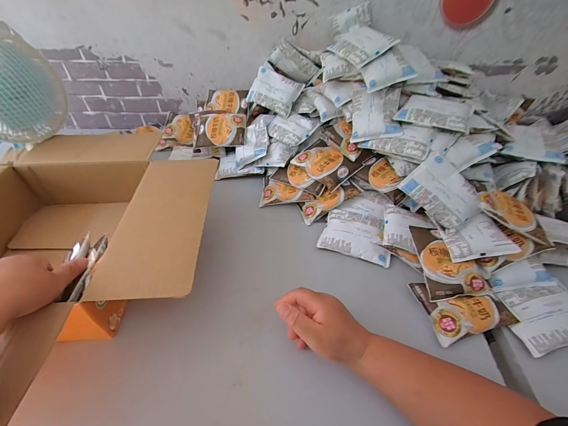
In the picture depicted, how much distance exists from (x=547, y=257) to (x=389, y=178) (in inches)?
11.34

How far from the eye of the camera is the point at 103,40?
0.734m

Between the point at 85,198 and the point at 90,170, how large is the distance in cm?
8.3

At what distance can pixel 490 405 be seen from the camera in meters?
0.288

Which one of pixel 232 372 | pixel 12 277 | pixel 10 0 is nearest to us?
pixel 12 277

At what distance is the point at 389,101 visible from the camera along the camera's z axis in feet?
1.834

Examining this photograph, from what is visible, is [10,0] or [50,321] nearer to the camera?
[50,321]

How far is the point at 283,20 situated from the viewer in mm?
686

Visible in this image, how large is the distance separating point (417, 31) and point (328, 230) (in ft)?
1.785

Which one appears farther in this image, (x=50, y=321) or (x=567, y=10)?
(x=567, y=10)

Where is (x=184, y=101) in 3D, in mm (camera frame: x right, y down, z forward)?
(-293, -329, 830)

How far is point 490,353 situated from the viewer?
1.306ft

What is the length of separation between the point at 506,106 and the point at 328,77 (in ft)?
1.538

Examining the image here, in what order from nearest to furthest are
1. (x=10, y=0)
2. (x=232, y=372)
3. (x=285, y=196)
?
(x=232, y=372)
(x=285, y=196)
(x=10, y=0)

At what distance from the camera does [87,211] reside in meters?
0.617

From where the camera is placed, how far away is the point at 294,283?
1.585 ft

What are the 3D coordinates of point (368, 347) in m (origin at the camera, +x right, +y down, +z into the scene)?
(0.106, 0.168, 0.351)

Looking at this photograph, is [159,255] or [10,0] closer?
[159,255]

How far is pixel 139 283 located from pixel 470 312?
18.21 inches

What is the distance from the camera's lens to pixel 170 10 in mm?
678

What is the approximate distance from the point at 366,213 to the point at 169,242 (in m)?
0.364

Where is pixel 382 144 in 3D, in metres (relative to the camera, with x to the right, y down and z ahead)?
(0.191, -0.133, 0.545)

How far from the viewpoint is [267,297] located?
46.1cm
